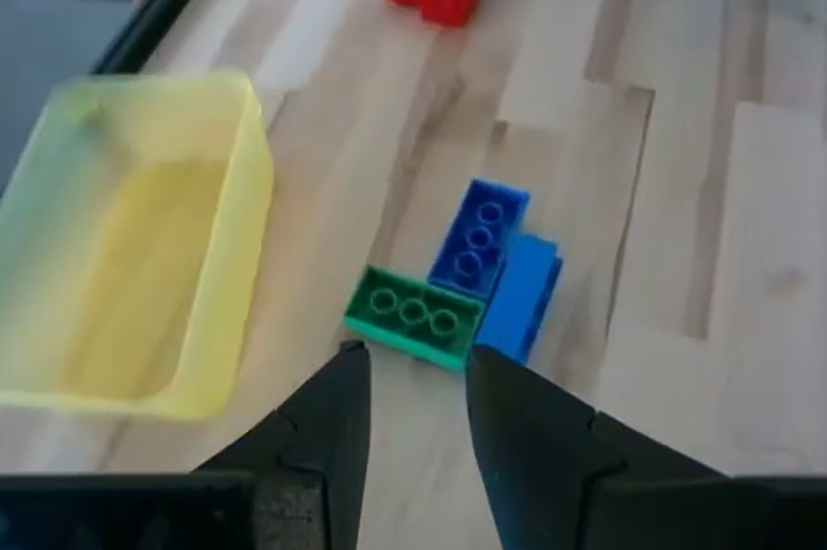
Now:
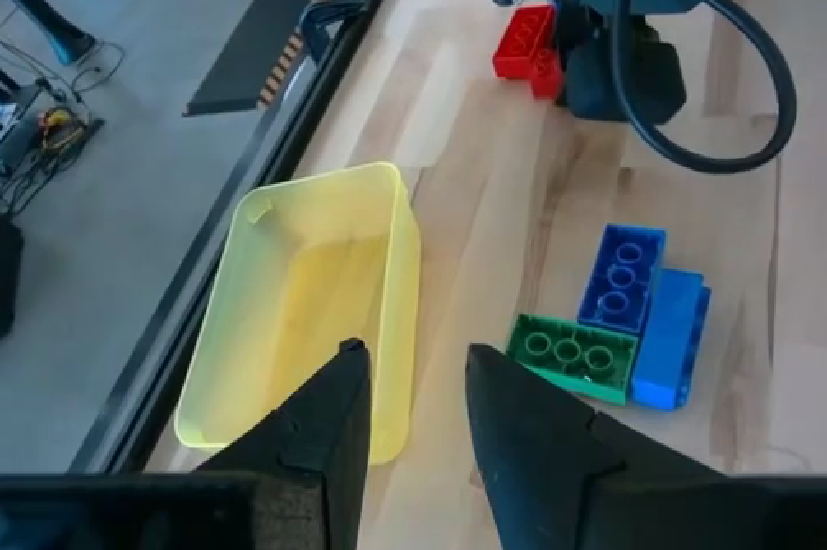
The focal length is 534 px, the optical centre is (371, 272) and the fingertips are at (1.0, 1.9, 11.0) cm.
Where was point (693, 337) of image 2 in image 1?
[538, 308]
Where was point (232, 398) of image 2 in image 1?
[21, 339]
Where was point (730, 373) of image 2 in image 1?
[568, 349]
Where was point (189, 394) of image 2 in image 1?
out of view
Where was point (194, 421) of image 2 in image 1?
out of view
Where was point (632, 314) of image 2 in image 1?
[483, 278]
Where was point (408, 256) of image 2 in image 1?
[252, 189]
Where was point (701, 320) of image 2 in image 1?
[549, 292]
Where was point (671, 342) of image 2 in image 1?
[517, 312]
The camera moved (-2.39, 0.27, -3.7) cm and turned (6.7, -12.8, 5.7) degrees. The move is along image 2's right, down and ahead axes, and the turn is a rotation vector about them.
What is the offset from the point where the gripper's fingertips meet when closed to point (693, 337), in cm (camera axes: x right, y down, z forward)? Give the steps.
Match in image 1: (538, 308)
Lens distortion: small
With the camera's turn undone = (538, 308) rotated by (-6.7, 12.8, -5.7) degrees = (691, 354)
Parallax in y = 354 - 337 = 17 px
Pixels from centre = 354 - 272 = 82 px
Depth = (focal length * move down - pixels from centre * move ahead) / parallax = (534 * 0.27 - 82 * (-3.7)) / 17 = (144.18 - (-303.4)) / 17 = 447.58 / 17 = 26.3 cm
Right of the camera = (x - centre x) * depth / focal length = (693 - 371) * 26.3 / 534 = 15.9 cm
Down from the camera = (y - centre y) * depth / focal length = (337 - 272) * 26.3 / 534 = 3.2 cm
Offset = (right, down, depth) - fingertips = (15.9, 3.2, 26.3) - (1.0, 1.9, 11.0) = (14.9, 1.3, 15.3) cm
Between the fingers? no
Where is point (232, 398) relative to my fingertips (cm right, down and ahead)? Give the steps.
Match in image 1: (21, 339)
Lens distortion: small
With the camera's turn undone = (21, 339) rotated by (-6.7, 12.8, -5.7) degrees = (176, 419)
Parallax in x = 176 - 232 = -56 px
Pixels from centre = 176 - 371 = -195 px
Depth = (focal length * move right - pixels from centre * move ahead) / parallax = (534 * (-2.39) - (-195) * (-3.7)) / (-56) = (-1276.26 - 721.5) / (-56) = -1997.76 / (-56) = 35.7 cm
Right of the camera = (x - centre x) * depth / focal length = (232 - 371) * 35.7 / 534 = -9.3 cm
Down from the camera = (y - centre y) * depth / focal length = (398 - 272) * 35.7 / 534 = 8.4 cm
Offset = (right, down, depth) - fingertips = (-9.3, 8.4, 35.7) - (1.0, 1.9, 11.0) = (-10.3, 6.5, 24.7) cm
Between the fingers? no
